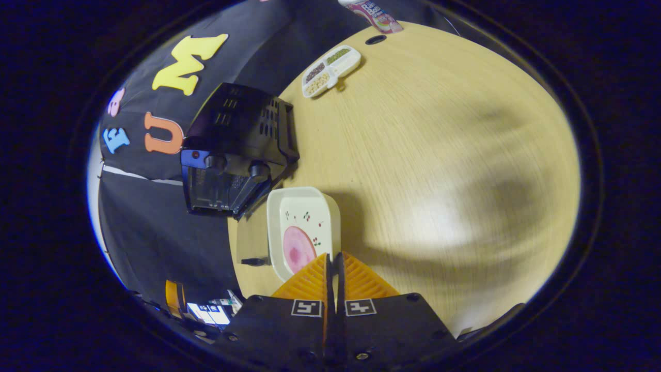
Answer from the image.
Compared with point <386, 180>, the dish at <302, 230> is farther from the lens by 4 centimeters.
The camera sees point <453, 265> at a depth of 10 centimeters.
The distance separating point <410, 220> and the dish at <302, 230> is roughly 13 centimeters.
Point <401, 278> sits 13 centimeters from the camera.
